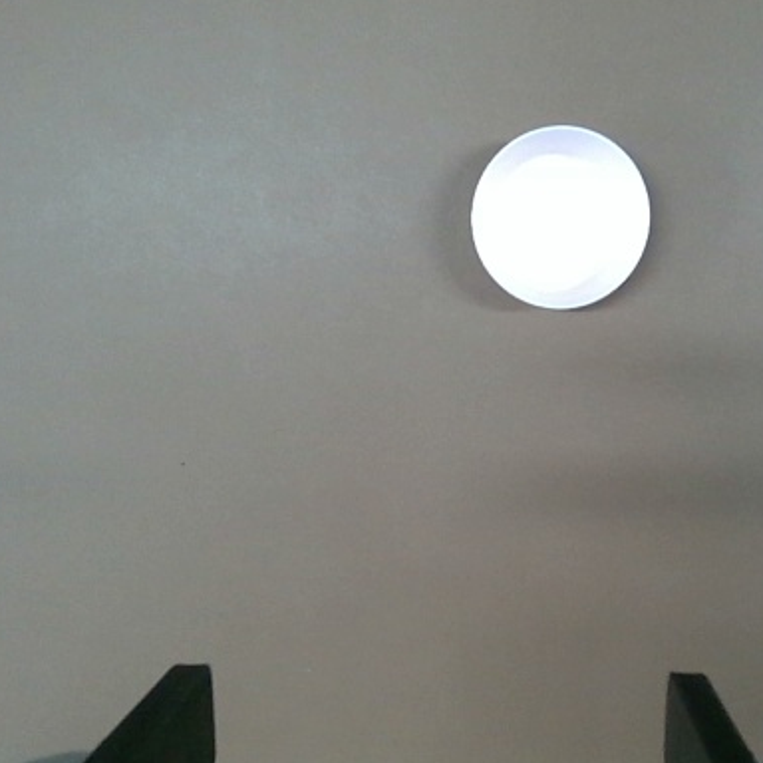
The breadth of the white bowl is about 0.126 m.
